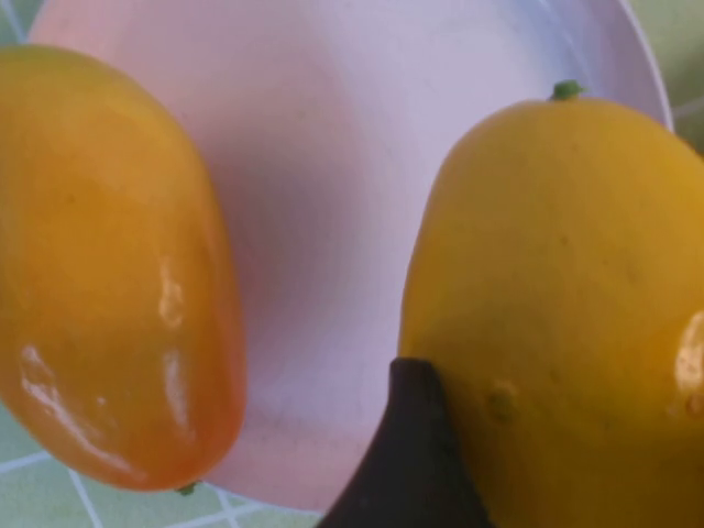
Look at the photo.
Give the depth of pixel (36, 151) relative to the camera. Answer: 151 millimeters
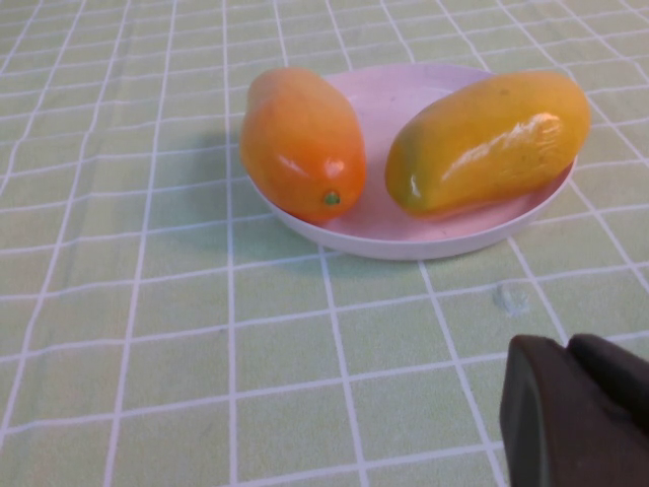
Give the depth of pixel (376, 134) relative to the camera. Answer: 390 millimeters
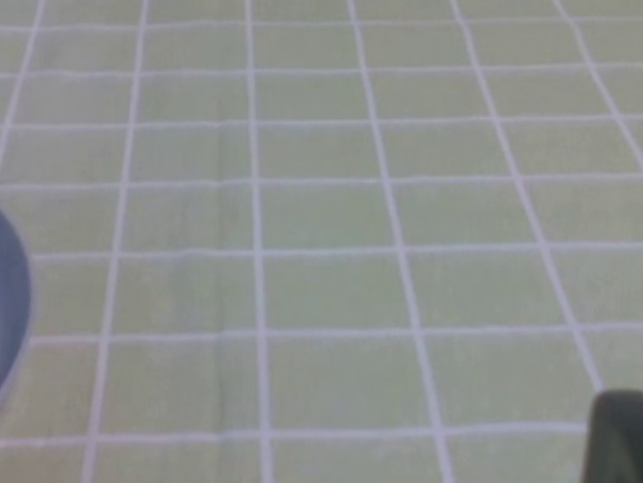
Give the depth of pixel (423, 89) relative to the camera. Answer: 451 millimeters
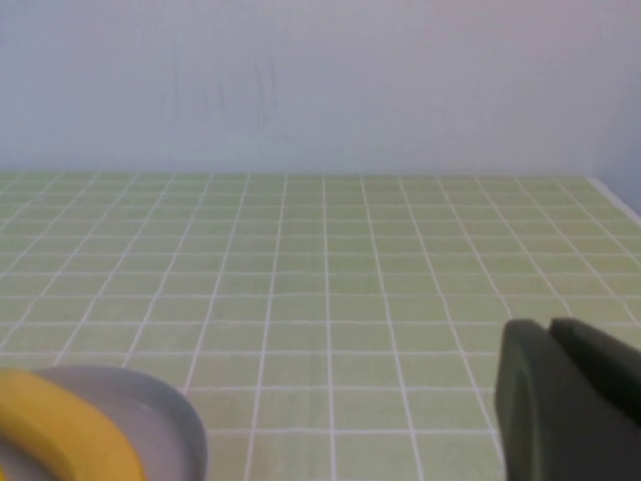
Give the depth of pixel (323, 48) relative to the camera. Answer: 728 millimeters
